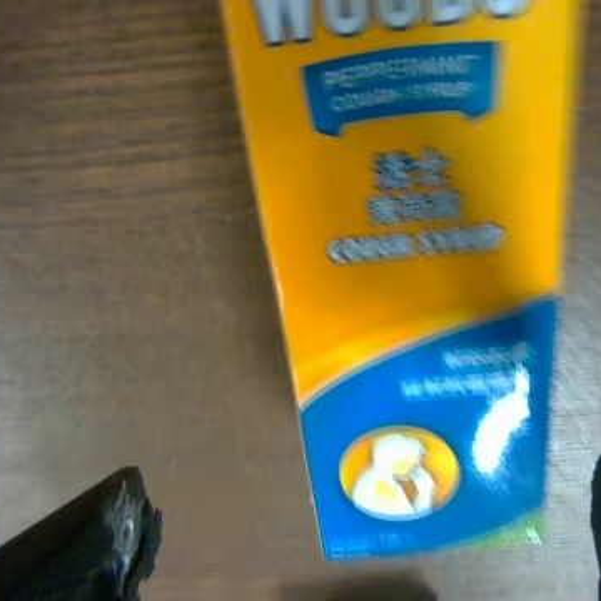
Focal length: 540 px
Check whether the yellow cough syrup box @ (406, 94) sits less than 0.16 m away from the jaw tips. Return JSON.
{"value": true}
